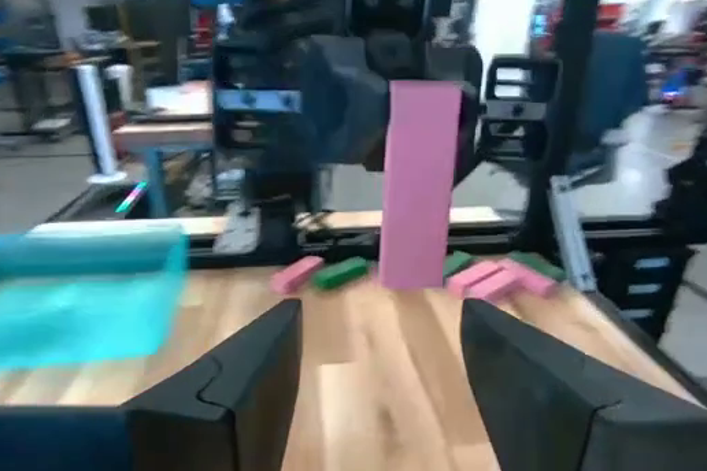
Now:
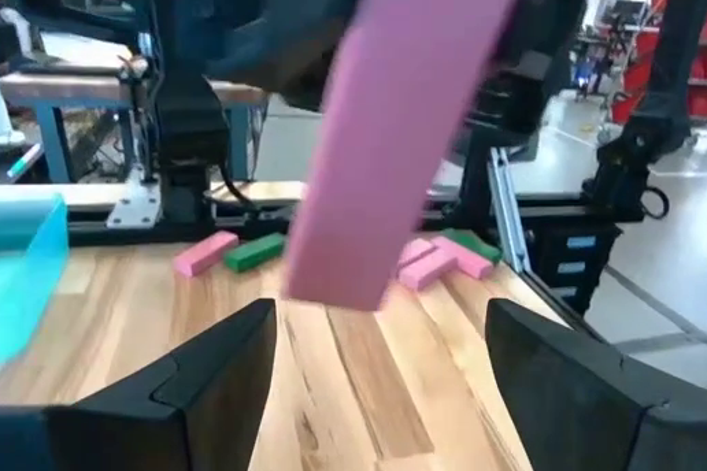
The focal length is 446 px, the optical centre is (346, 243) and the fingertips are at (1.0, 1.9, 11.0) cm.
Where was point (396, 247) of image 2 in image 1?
[452, 266]
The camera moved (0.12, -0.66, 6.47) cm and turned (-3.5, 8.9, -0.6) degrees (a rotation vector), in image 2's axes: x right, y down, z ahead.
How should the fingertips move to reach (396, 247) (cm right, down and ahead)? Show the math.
Match in image 1: (452, 266)
Lens distortion: small, but there's too little parallax to triangulate reliably
Depth ≈ 9.6 cm
Right of the camera = (x - centre x) · depth / focal length = (396 - 346) · 9.6 / 446 = 1.1 cm
Down from the camera = (y - centre y) · depth / focal length = (247 - 243) · 9.6 / 446 = 0.1 cm
From the fingertips = (right, down, depth) - fingertips = (1.1, 0.1, 9.6) - (1.0, 1.9, 11.0) = (0.1, -1.8, -1.4) cm
Is that point where the fingertips would close? no
